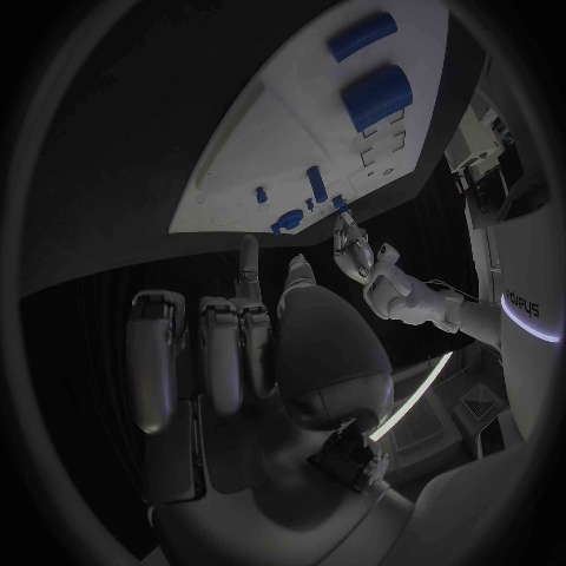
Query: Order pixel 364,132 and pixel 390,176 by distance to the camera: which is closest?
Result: pixel 364,132
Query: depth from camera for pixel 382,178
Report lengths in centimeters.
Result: 27.7
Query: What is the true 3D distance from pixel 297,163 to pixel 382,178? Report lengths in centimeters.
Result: 24.4
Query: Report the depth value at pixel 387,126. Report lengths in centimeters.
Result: 12.5
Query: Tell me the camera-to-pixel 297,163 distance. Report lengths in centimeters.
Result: 16.8
